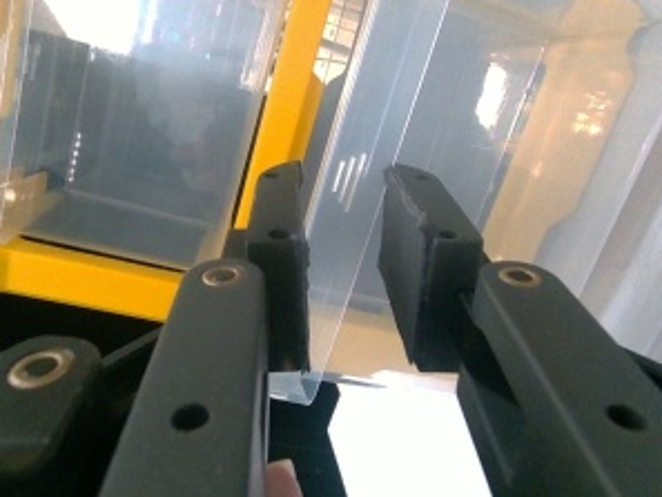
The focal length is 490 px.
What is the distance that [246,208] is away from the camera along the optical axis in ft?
0.539

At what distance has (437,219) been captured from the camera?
0.307 feet

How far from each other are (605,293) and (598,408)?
4.72 inches

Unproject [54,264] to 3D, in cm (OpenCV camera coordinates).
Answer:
(-9.1, 0.5, 15.6)

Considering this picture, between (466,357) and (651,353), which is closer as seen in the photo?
(466,357)

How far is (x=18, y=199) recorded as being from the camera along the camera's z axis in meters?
0.152

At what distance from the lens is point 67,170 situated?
0.160 metres

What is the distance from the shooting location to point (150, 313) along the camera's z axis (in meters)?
0.166

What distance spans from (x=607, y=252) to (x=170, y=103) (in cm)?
15.4

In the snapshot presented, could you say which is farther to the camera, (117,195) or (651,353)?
(117,195)

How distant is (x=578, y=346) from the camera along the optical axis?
0.066 meters

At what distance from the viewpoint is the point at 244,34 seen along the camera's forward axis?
0.157 m

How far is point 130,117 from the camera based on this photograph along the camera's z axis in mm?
159

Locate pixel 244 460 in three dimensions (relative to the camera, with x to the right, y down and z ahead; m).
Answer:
(-0.009, 0.021, 0.049)

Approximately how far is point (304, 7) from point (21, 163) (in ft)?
0.334

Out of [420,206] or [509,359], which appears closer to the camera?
[509,359]

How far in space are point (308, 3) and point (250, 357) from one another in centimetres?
12.6

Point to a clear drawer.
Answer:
(464, 123)
